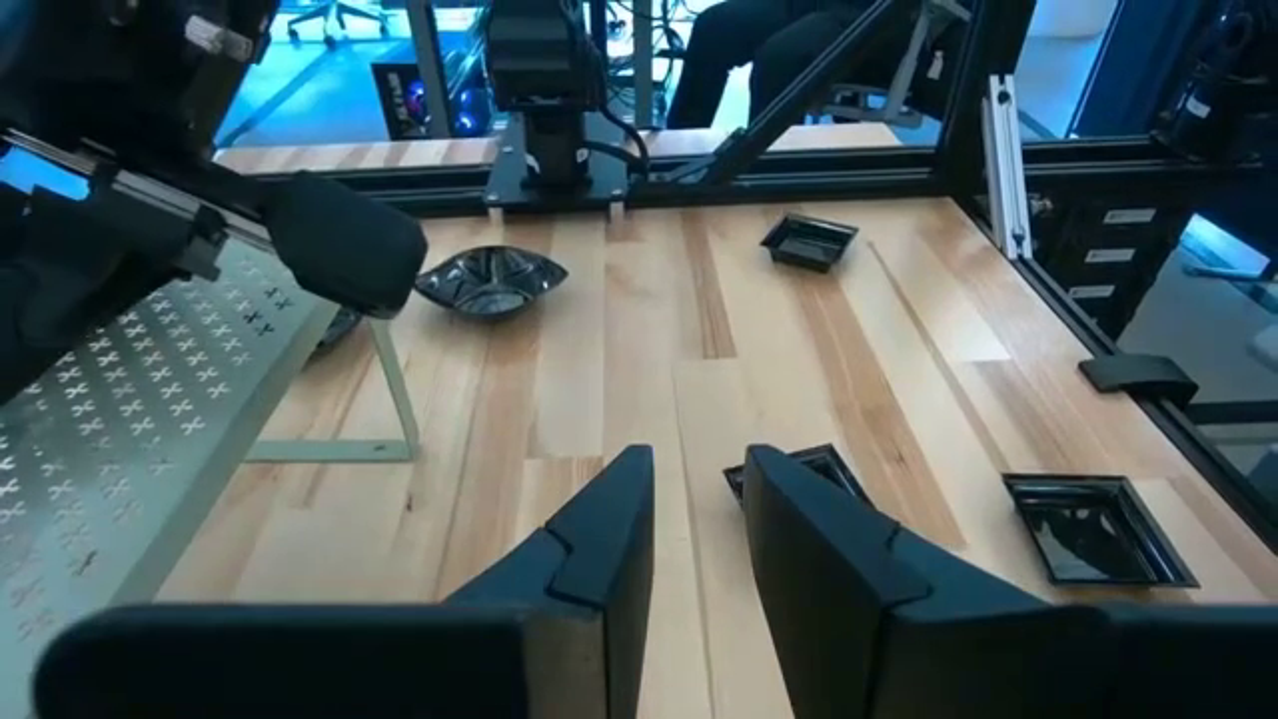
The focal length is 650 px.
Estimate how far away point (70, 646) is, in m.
0.036
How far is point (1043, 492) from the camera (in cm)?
32.2
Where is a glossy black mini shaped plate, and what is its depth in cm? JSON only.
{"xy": [1099, 538], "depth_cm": 30.5}
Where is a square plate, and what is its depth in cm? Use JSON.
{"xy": [809, 240], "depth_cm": 52.0}
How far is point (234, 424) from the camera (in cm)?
19.8
